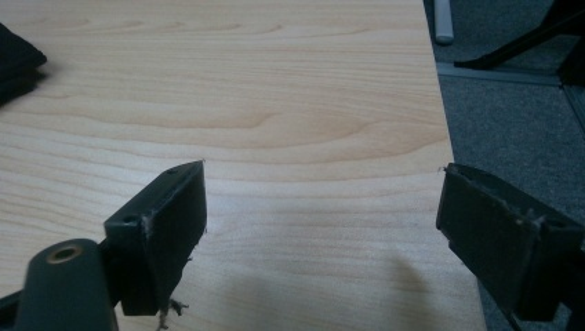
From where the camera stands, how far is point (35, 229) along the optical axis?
0.433 feet

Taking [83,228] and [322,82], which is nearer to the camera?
[83,228]

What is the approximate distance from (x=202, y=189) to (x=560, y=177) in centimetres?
80.5

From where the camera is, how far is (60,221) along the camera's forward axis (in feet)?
0.44

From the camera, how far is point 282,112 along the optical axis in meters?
0.17

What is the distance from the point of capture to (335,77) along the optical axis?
187 mm

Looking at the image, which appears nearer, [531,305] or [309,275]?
[531,305]

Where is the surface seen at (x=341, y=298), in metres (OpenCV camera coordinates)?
(0.018, 0.048, 0.107)

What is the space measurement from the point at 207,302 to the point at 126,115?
12.3 cm

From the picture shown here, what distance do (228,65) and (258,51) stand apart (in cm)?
2.4

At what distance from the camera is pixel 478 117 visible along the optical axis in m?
0.74

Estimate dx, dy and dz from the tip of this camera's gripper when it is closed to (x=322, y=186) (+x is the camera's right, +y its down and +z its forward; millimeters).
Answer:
(5, 3, 25)

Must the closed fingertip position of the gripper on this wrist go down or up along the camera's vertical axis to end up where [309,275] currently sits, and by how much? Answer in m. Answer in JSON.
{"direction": "down", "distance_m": 0.035}

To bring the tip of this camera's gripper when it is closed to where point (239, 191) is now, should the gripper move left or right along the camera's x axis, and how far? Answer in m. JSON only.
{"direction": "left", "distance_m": 0.033}

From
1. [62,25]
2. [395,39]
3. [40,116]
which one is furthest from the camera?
[62,25]

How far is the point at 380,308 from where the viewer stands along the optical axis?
0.343 feet

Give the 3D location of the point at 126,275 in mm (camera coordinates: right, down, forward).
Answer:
(-36, 24, 65)

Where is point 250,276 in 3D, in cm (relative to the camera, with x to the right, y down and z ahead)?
(-1.6, 4.2, 11.4)

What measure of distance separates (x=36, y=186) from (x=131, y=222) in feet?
0.41

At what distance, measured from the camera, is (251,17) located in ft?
0.79

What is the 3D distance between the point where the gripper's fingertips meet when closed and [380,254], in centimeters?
3.8

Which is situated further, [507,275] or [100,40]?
[100,40]

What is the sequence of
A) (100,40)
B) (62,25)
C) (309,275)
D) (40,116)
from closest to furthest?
(309,275), (40,116), (100,40), (62,25)

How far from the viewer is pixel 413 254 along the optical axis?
0.380 feet

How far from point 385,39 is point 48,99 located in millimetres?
226

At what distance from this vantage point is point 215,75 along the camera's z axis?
19.5 cm

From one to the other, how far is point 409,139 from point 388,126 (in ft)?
0.04
